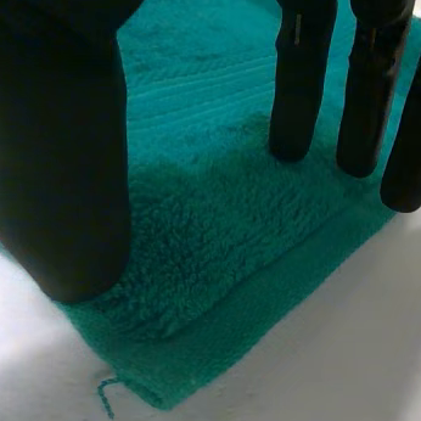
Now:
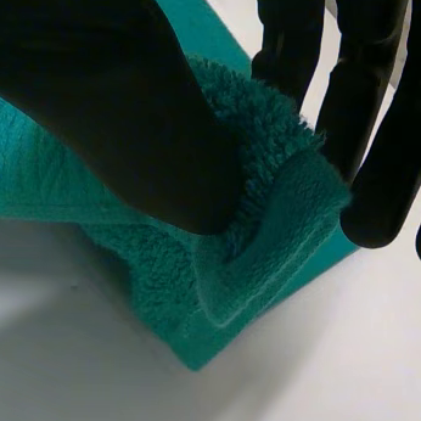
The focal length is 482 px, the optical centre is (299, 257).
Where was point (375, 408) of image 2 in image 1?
out of view
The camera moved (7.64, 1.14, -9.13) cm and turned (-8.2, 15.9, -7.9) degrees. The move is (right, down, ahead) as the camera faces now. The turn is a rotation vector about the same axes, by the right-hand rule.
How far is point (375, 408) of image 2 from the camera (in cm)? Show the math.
Same point in image 1: out of view, so can't triangulate
Estimated depth ≈ 28.0 cm
